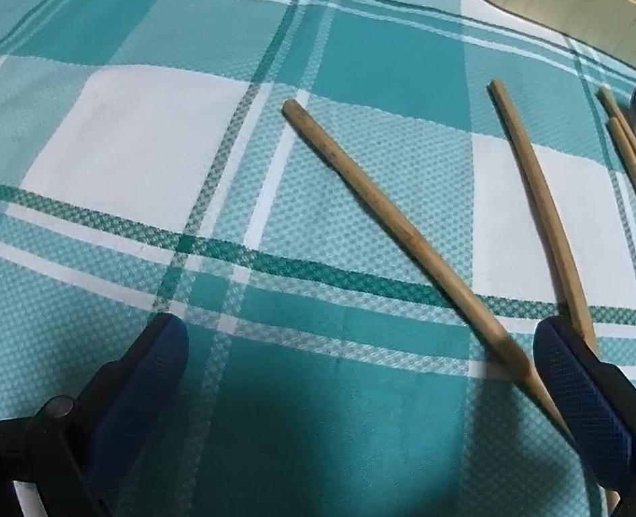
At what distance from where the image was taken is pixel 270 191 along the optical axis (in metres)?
0.142

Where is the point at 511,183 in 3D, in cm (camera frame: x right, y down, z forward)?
(7.7, -2.9, 15.1)

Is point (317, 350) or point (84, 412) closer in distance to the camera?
point (84, 412)

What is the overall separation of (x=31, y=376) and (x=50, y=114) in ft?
0.368

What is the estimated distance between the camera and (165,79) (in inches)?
6.37

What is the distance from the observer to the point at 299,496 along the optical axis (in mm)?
101

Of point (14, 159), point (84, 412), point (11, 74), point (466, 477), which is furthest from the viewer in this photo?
point (11, 74)

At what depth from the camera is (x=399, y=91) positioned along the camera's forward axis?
168 mm

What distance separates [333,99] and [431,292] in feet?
0.292

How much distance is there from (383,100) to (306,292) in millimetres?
91

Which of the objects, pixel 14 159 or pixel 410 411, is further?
pixel 14 159

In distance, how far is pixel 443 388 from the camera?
11.7 cm

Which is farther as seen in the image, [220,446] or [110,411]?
[220,446]

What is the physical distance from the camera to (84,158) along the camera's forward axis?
14.2cm

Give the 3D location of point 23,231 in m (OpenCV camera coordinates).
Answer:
(-0.110, -0.006, 0.126)

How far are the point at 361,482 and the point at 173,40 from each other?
199mm

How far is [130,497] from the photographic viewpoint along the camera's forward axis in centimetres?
9.5

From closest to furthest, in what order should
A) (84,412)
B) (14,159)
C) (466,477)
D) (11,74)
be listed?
(84,412), (466,477), (14,159), (11,74)

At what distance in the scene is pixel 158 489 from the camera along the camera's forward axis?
0.098 metres

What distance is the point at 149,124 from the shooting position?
150mm

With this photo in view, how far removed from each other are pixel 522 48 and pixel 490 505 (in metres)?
0.226

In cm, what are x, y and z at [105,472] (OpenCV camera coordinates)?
(-4.3, 4.4, 6.8)
